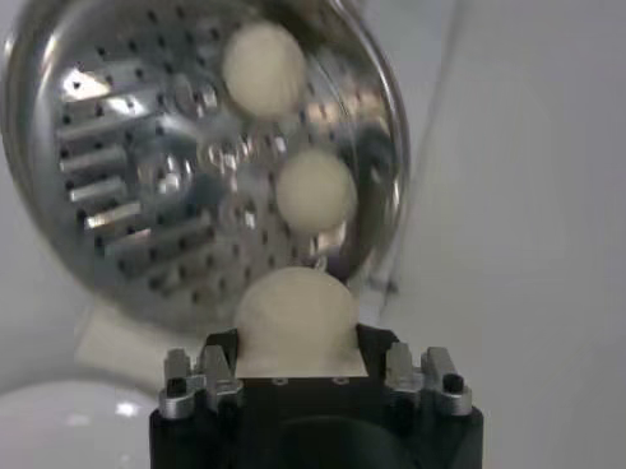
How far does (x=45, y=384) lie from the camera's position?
379mm

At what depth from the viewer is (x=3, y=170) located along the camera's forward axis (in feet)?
1.31

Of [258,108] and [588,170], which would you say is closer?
[258,108]

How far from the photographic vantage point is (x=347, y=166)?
385 mm

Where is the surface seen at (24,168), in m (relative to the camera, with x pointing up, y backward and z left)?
(0.041, -0.249, 0.180)

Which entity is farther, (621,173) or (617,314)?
(621,173)

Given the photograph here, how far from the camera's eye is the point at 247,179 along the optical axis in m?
0.37

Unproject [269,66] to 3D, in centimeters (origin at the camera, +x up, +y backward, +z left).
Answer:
(13.3, -33.4, 3.5)

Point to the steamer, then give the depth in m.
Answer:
[203, 153], 0.352 m

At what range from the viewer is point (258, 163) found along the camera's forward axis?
373mm

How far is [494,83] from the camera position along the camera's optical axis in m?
0.62

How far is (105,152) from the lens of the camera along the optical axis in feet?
1.03

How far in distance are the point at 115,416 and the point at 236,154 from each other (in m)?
0.29

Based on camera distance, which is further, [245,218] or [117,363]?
[245,218]

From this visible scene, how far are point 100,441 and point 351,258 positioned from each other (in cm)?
31.9

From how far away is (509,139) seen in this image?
21.94 inches

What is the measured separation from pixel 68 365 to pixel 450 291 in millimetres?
439

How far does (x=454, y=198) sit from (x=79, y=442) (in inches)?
21.14
